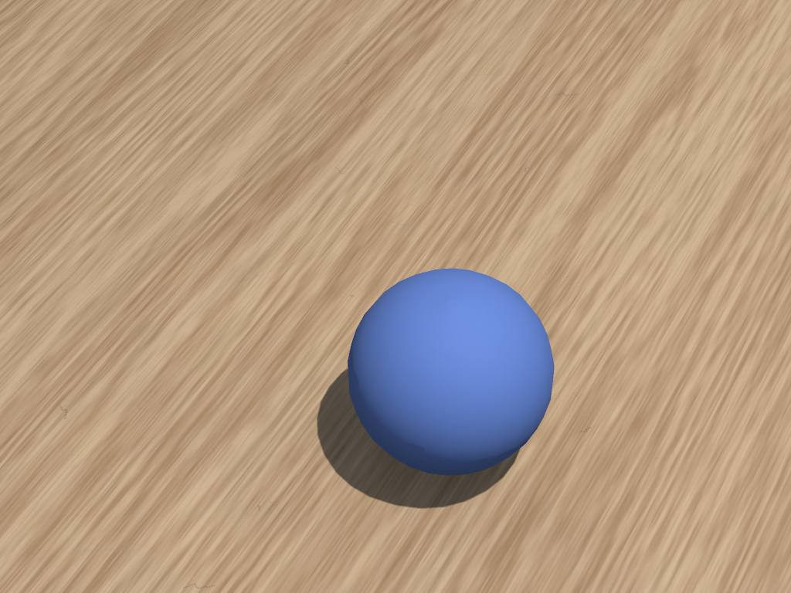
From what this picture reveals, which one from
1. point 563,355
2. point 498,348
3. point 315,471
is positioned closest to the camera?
point 498,348

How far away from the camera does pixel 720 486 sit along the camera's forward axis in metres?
0.336

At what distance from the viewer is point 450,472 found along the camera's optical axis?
12.67 inches

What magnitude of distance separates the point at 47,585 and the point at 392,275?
12.0 centimetres

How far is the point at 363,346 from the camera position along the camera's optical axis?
1.042 feet

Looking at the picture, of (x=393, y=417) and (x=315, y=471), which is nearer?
(x=393, y=417)

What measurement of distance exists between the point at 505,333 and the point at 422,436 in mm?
28

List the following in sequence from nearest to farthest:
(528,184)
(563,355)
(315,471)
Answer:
(315,471), (563,355), (528,184)

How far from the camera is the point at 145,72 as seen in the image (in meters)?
0.436

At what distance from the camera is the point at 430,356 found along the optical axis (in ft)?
1.006

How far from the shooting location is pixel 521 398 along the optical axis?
1.022ft

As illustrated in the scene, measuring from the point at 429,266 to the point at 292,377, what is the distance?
51 millimetres

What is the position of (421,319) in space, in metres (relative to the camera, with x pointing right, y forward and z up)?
(0.006, 0.310, -0.005)

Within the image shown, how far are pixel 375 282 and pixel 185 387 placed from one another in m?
0.058

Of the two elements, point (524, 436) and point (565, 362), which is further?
point (565, 362)

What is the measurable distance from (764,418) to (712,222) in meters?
0.066

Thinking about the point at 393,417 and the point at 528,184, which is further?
the point at 528,184

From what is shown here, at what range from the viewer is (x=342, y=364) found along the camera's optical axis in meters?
0.361

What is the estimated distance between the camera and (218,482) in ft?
1.108

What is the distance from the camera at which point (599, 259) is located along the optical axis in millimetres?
384

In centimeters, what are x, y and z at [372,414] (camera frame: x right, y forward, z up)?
(-0.5, 31.6, -2.6)

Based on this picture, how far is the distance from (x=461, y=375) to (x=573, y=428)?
0.053 meters

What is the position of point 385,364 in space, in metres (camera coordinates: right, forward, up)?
(-0.002, 0.311, -0.015)
